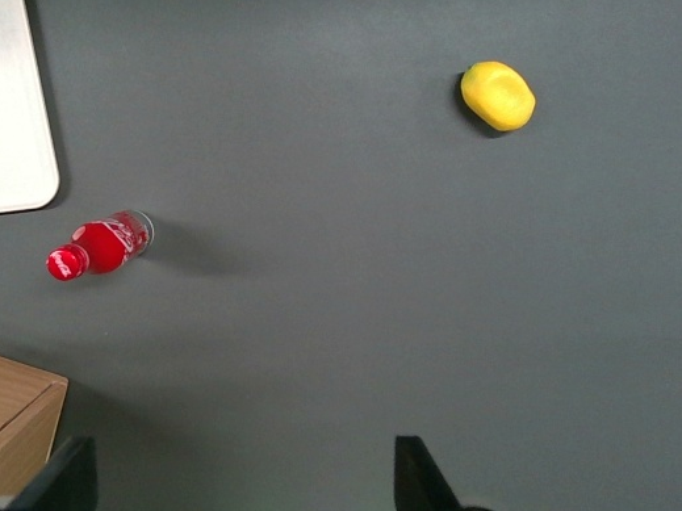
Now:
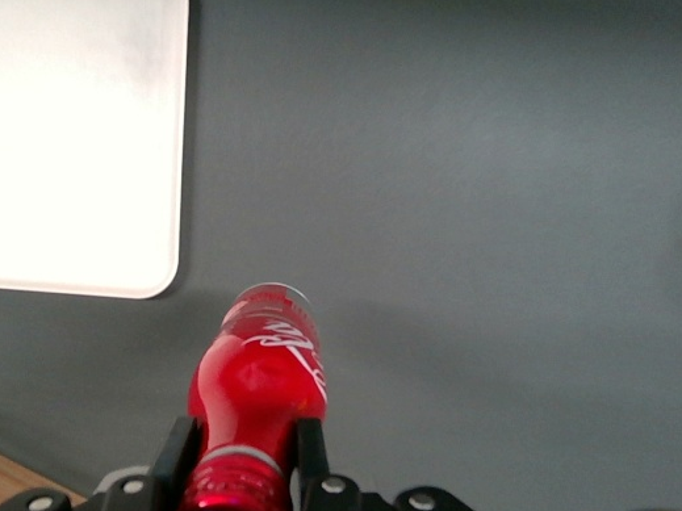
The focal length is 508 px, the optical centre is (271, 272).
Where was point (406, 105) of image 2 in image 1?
[197, 24]
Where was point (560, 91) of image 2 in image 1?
out of view
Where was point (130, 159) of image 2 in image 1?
[9, 107]
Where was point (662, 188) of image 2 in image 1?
[407, 48]
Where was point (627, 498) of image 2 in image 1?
[439, 296]
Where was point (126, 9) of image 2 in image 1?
out of view
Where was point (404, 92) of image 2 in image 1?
[193, 15]
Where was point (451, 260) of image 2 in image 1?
[259, 136]
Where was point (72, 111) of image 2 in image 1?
out of view
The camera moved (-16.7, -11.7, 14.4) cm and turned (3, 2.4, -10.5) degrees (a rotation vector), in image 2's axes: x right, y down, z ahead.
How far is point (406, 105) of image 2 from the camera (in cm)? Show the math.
Match in image 1: (197, 24)
Lens distortion: small
With the camera's turn undone = (197, 24) rotated by (-3, -2.4, 10.5) degrees = (221, 44)
Disparity in x = 221 - 406 = -185 px
Pixels from centre = 221 - 271 = -50 px
Depth = (focal length * move right - pixels from centre * move ahead) / disparity = (508 * (-16.7) - (-50) * 14.4) / (-185) = (-8483.6 - (-720)) / (-185) = -7763.6 / (-185) = 42.0 cm
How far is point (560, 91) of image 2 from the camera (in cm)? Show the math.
Match in image 1: out of view, so can't triangulate
Estimated depth: about 41.3 cm
